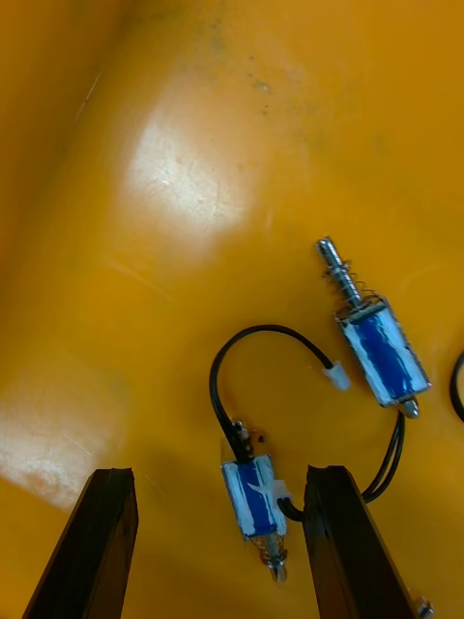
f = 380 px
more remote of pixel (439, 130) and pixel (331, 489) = pixel (439, 130)
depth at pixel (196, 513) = 13 centimetres
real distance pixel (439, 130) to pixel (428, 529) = 13 centimetres
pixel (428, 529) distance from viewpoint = 13 centimetres
